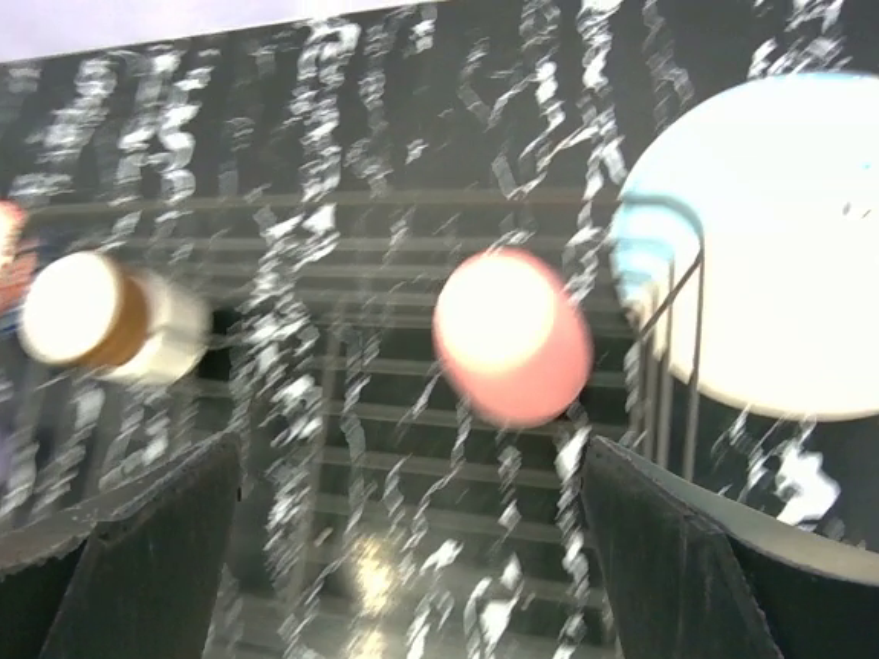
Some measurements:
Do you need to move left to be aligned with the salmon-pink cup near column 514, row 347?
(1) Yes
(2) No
(2)
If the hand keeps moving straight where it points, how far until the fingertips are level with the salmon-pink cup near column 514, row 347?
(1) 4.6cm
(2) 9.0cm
(2)
